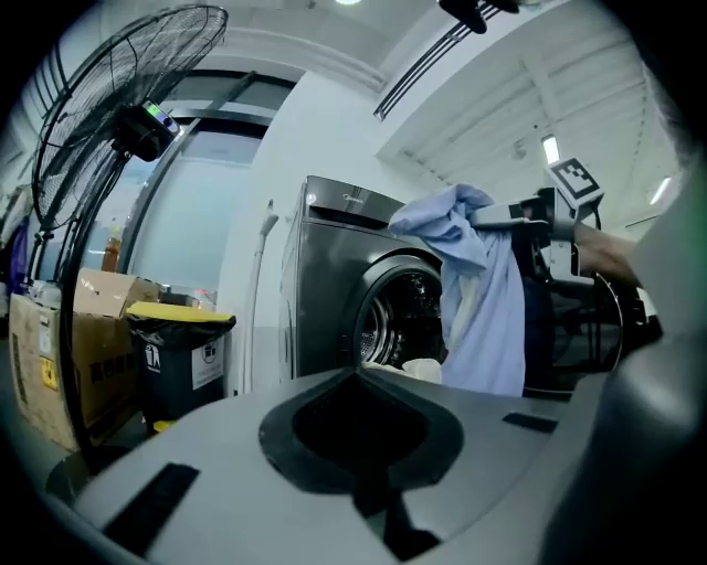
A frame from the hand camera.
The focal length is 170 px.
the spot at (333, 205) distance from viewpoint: 325 millimeters
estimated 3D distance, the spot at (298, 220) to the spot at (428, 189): 2505 millimeters
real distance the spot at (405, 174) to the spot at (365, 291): 2271 millimeters
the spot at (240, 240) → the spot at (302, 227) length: 842 millimeters
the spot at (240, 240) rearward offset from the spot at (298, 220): 578 millimeters
